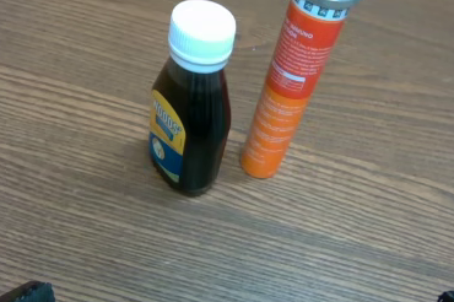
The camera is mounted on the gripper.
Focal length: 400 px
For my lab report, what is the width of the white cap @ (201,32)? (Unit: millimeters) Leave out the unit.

28

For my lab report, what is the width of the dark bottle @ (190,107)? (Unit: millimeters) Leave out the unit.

40

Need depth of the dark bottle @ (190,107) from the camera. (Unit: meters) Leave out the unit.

0.199

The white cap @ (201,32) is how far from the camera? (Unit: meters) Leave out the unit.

0.172

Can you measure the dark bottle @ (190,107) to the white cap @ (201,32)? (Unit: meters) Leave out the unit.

0.040

